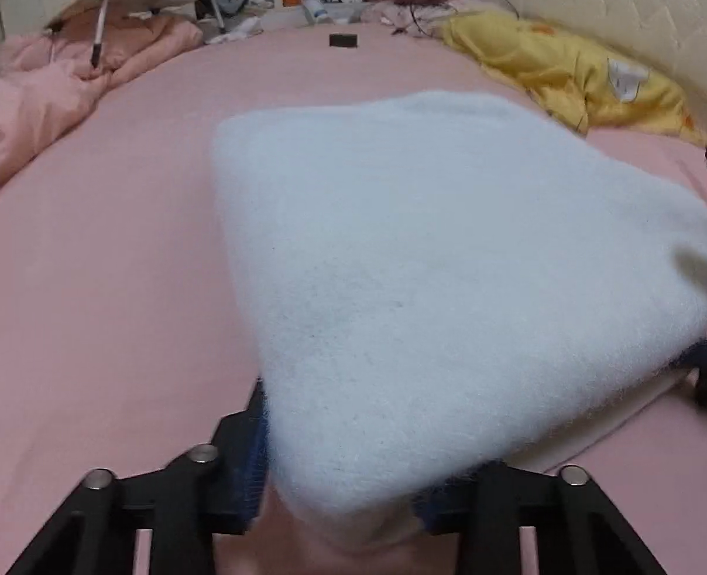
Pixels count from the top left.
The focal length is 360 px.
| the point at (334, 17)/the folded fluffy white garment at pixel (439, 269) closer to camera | The folded fluffy white garment at pixel (439, 269) |
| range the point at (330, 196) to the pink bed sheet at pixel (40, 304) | 24.7 cm |
